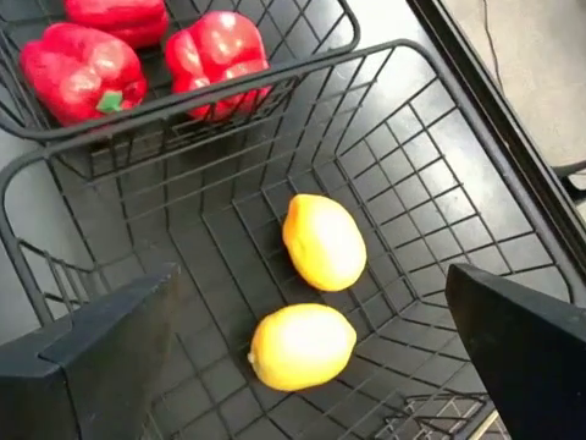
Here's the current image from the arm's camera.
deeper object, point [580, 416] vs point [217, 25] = point [217, 25]
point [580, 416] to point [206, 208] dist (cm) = 29.3
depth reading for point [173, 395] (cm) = 28.5
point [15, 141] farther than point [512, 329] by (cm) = 21.3
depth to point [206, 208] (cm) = 33.1
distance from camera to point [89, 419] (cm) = 6.4
